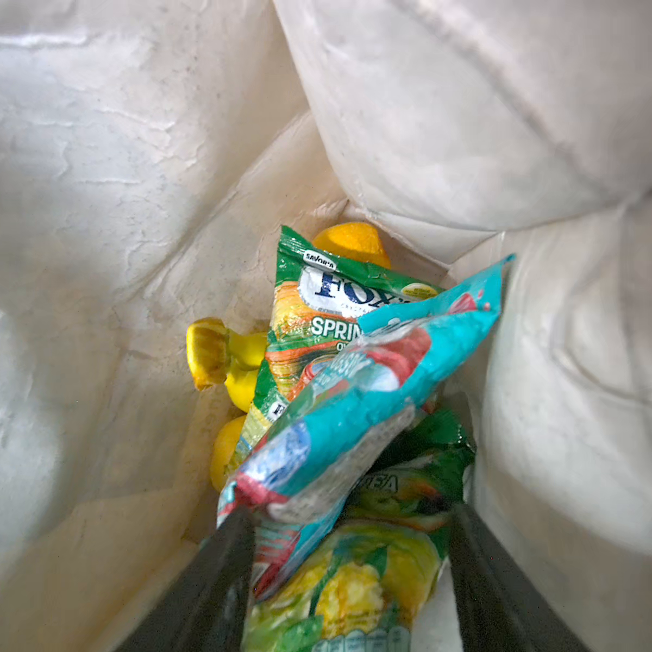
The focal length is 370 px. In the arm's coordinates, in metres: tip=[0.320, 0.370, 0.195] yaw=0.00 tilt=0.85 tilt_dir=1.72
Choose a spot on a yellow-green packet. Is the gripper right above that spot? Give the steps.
Yellow-green packet: pixel (359, 582)
Spot straight below the gripper: (376, 502)
Gap right in the image ≈ -0.003 m
Gap up in the image ≈ -0.020 m
Image right, in the arm's axes = (cos(yaw), sin(yaw)) = (cos(0.00), sin(0.00)) = (1.000, 0.000)
Image up, in the arm's axes = (-sin(yaw), cos(yaw)) = (0.000, 1.000)
Move = gap right × image right + gap up × image up = -0.003 × (1.000, 0.000) + (-0.020) × (0.000, 1.000) = (-0.003, -0.020) m
Target = tip + move = (0.320, 0.370) + (-0.003, -0.020) = (0.317, 0.350) m
Distance to move = √((-0.003)² + (-0.020)²) = 0.02022 m
Lined up (within 0.02 m)? 0.02022 ≥ 0.02, so no
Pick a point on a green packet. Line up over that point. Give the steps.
Green packet: pixel (326, 305)
Spot straight below the gripper: (376, 502)
Gap right in the image ≈ -0.029 m
Gap up in the image ≈ 0.099 m
Image right, in the arm's axes = (cos(yaw), sin(yaw)) = (cos(0.00), sin(0.00)) = (1.000, 0.000)
Image up, in the arm's axes = (-sin(yaw), cos(yaw)) = (0.000, 1.000)
Move = gap right × image right + gap up × image up = -0.029 × (1.000, 0.000) + 0.099 × (0.000, 1.000) = (-0.029, 0.099) m
Target = tip + move = (0.320, 0.370) + (-0.029, 0.099) = (0.291, 0.469) m
Distance to move = √((-0.029)² + 0.099²) = 0.103 m
Lined up already (within 0.02 m)? 0.103 ≥ 0.02, so no
